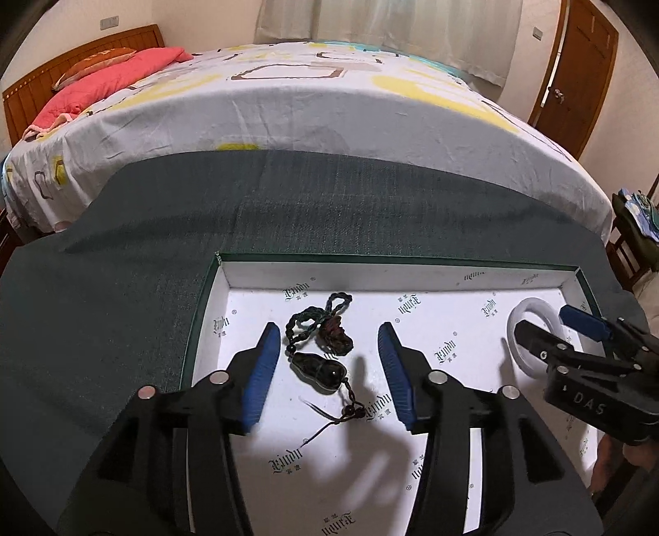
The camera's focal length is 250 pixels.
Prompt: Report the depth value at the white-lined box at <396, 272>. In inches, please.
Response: 6.2

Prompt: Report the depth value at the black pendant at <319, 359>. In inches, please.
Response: 5.1

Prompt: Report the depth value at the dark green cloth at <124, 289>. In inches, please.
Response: 6.0

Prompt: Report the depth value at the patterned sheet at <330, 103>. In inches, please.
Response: 11.4

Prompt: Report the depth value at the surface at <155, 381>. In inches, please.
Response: 4.6

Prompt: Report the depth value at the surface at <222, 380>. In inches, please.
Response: 2.8

